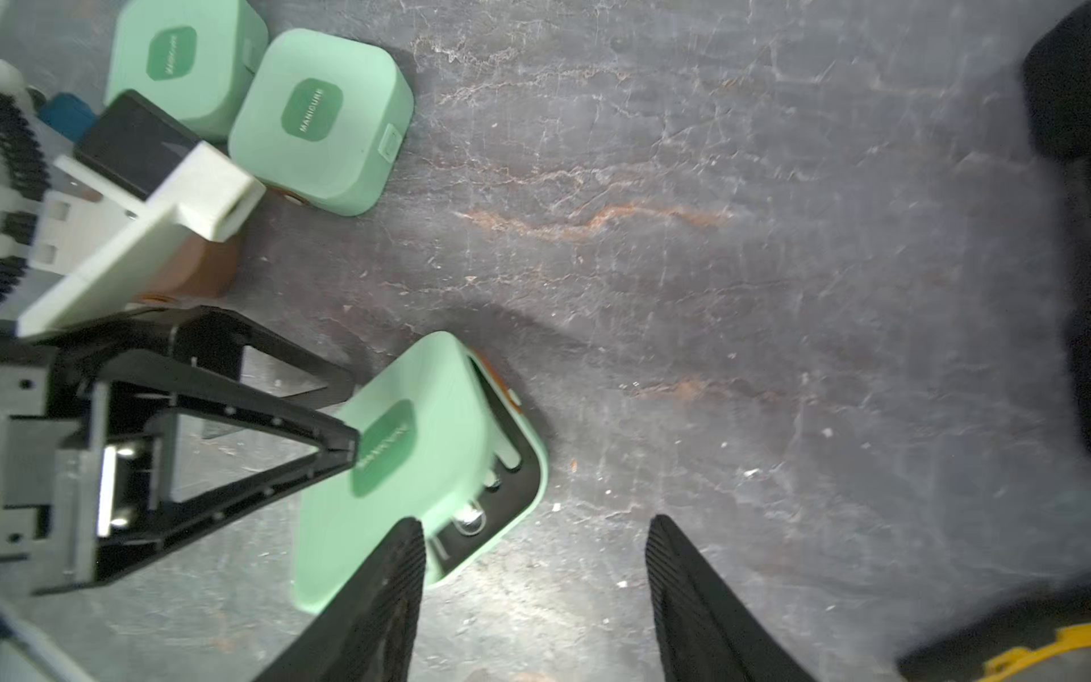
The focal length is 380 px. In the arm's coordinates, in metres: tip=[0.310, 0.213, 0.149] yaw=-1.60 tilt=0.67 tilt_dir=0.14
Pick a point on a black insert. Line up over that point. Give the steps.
Black insert: at (522, 473)
Going straight down, the gripper lands at: (569, 469)
Error right in the picture ≈ -0.028 m
Error up in the picture ≈ -0.002 m
Picture right, in the arm's axes = (cos(yaw), sin(yaw)) = (cos(-1.60), sin(-1.60)) = (-0.029, -1.000)
Picture up, in the arm's axes = (-sin(yaw), cos(yaw)) = (1.000, -0.029)
Move = error right × picture right + error up × picture up = -0.028 × (-0.029, -1.000) + (-0.002) × (1.000, -0.029) = (-0.001, 0.028) m
Goal = tip + move = (0.310, 0.213) + (-0.001, 0.028) = (0.309, 0.241) m
Length of the move = √((-0.001)² + 0.028²) = 0.028 m
Already lined up (within 0.02 m)? 0.028 ≥ 0.02, so no
